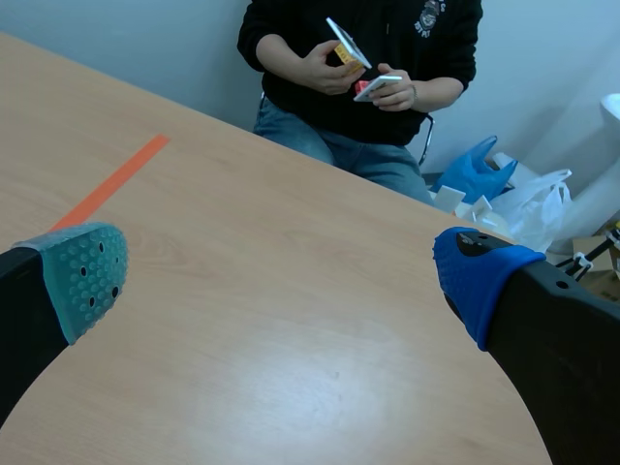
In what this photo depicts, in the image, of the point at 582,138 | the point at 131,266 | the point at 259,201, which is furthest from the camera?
the point at 582,138

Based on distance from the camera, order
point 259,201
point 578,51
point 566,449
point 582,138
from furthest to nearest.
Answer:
point 582,138 > point 578,51 > point 259,201 > point 566,449

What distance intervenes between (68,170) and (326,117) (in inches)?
22.21

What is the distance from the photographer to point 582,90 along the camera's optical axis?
6.283 ft

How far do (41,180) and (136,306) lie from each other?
20.5 cm

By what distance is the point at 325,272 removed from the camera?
46.4 cm

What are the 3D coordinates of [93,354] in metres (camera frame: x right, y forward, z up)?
(-0.193, 0.325, -0.107)

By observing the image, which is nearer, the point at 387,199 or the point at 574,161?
the point at 387,199

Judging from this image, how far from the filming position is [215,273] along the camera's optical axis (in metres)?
0.417

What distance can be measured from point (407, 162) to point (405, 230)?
453 millimetres

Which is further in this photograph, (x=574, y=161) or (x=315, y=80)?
(x=574, y=161)

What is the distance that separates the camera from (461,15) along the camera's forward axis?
0.780 meters

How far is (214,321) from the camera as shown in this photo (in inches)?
14.90

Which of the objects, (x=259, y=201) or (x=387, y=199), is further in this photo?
(x=387, y=199)

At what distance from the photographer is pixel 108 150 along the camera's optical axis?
496mm

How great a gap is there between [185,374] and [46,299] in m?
0.281

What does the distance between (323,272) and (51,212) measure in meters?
0.309

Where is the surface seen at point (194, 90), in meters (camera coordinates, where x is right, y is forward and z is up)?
(-0.341, 1.056, 0.392)

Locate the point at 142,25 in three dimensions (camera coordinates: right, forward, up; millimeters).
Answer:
(-422, 912, 499)

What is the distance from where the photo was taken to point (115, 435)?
0.953 ft

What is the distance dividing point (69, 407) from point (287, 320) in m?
0.202

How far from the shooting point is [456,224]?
0.619m

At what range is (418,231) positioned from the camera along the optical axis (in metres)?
0.574
